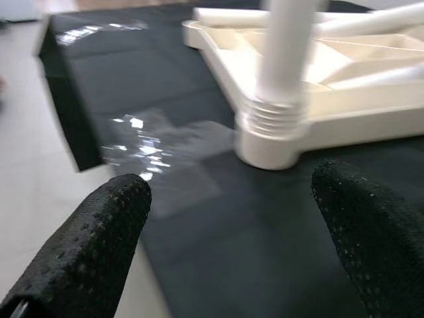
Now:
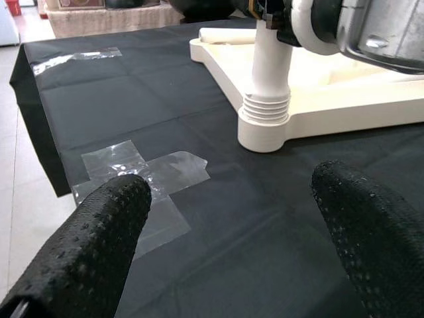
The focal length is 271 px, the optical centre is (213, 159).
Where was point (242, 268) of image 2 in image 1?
[270, 229]
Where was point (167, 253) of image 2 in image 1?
[197, 212]
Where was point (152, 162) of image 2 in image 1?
[180, 130]
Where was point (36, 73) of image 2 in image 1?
[66, 44]
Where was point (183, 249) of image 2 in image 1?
[212, 209]
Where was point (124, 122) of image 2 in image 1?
[151, 92]
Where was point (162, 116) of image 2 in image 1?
[188, 87]
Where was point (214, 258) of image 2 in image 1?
[242, 219]
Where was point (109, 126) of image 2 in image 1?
[137, 95]
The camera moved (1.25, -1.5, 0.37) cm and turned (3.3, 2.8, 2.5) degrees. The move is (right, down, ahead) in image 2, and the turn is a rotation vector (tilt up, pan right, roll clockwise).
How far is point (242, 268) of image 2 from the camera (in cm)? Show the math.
Same point in image 1: (270, 229)
Lens distortion: small
With the camera's turn undone = (270, 229) rotated by (-3.3, -2.8, -2.5) degrees = (260, 243)
Disparity in y = 243 - 268 = -25 px
Pixels from centre = 243 - 159 = 84 px
Depth = (focal length × move down - pixels from centre × move ahead) / disparity = (271 × (-1.5) - 84 × 0.37) / (-25) = (-406.5 - 31.08) / (-25) = -437.58 / (-25) = 17.5 cm
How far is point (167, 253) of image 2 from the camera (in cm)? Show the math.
Same point in image 1: (197, 212)
Lens distortion: small
With the camera's turn undone = (197, 212) rotated by (-3.3, -2.8, -2.5) degrees = (186, 230)
Disparity in y = 230 - 253 = -23 px
Pixels from centre = 230 - 159 = 71 px
Depth = (focal length × move down - pixels from centre × move ahead) / disparity = (271 × (-1.5) - 71 × 0.37) / (-23) = (-406.5 - 26.27) / (-23) = -432.77 / (-23) = 18.8 cm
